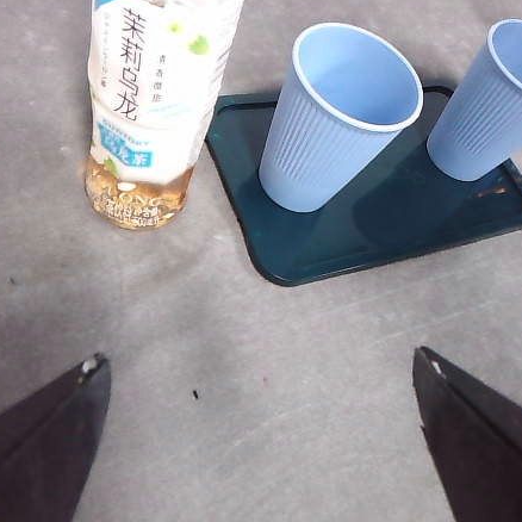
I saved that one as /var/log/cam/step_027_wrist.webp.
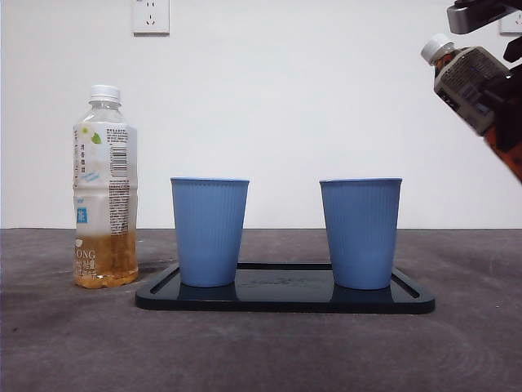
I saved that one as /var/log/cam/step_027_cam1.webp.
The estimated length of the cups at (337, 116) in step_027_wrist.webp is 0.118 meters.
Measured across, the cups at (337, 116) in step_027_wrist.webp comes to 0.074 meters.
